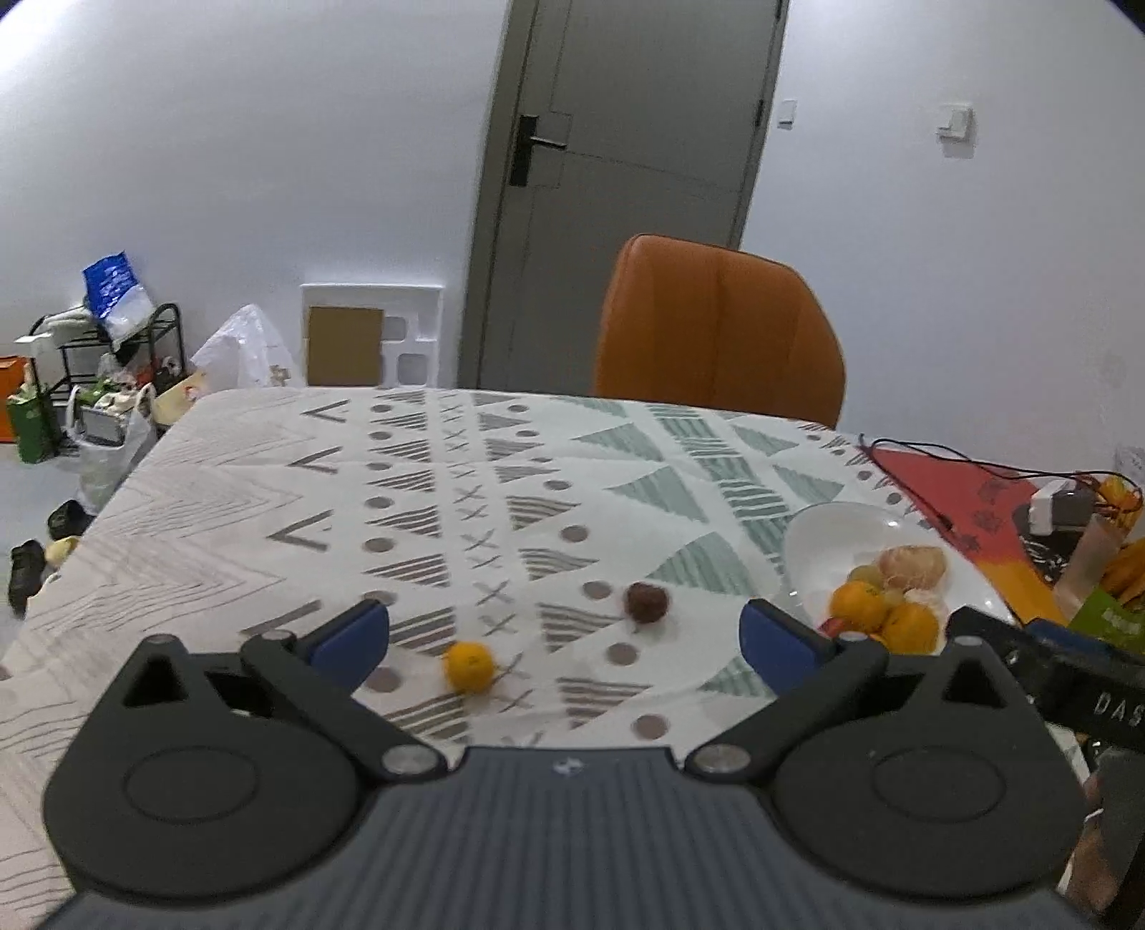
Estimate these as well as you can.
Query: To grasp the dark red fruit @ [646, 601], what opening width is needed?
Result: 2.6 centimetres.
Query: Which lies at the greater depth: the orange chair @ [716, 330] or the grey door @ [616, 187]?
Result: The grey door.
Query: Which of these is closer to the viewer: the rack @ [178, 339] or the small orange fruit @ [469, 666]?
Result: The small orange fruit.
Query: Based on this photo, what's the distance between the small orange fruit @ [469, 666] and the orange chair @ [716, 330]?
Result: 73.6 centimetres.
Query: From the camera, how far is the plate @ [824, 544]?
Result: 35.2 centimetres.
